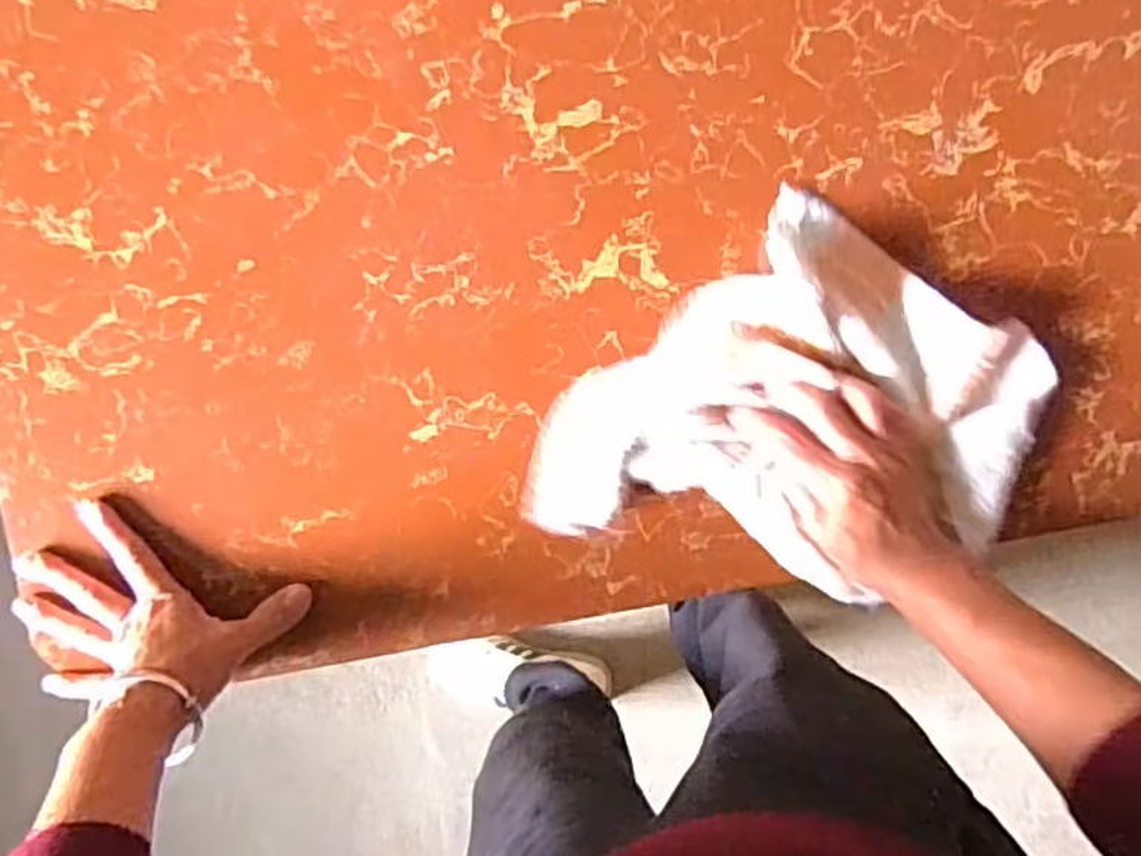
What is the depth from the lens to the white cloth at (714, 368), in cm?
50.6
